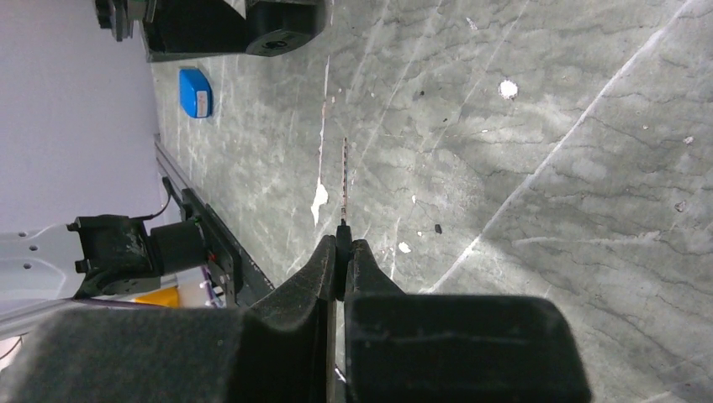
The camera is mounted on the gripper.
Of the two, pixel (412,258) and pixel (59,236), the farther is pixel (59,236).
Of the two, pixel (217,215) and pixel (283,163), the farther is pixel (217,215).
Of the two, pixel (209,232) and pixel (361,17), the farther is pixel (209,232).
